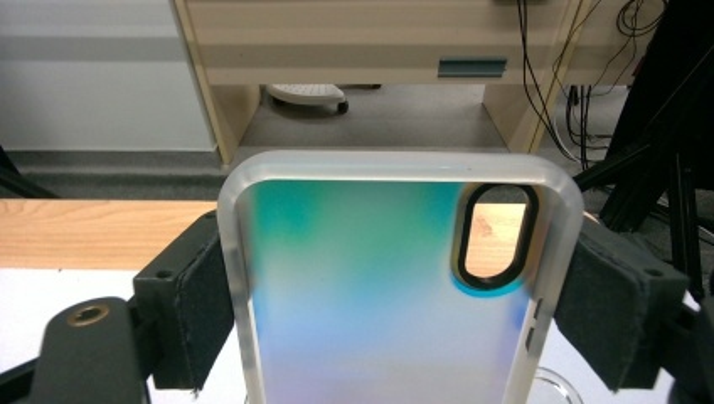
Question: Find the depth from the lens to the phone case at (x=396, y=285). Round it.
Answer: 3 inches, roughly.

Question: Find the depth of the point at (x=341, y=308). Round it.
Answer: 3 inches, roughly.

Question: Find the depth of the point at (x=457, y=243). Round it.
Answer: 3 inches, roughly.

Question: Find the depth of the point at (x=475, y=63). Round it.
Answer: 46 inches, roughly.

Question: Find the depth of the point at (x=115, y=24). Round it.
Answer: 44 inches, roughly.

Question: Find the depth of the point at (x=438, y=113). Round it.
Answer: 70 inches, roughly.

